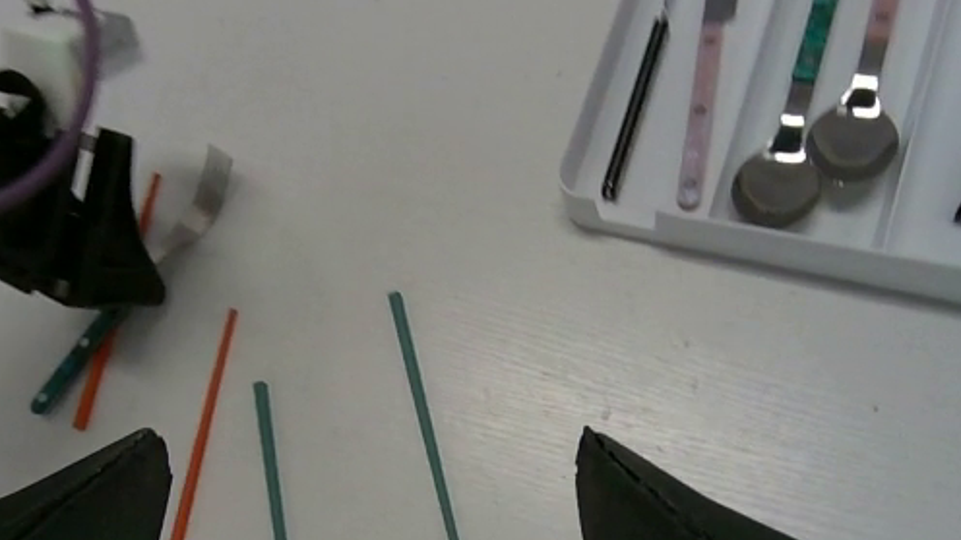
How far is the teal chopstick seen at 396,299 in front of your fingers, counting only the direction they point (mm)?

233 mm

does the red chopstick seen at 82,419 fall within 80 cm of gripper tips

Yes

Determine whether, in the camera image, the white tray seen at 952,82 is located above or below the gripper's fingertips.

Above

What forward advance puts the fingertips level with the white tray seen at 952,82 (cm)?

27.8 cm

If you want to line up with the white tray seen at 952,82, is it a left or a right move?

Right

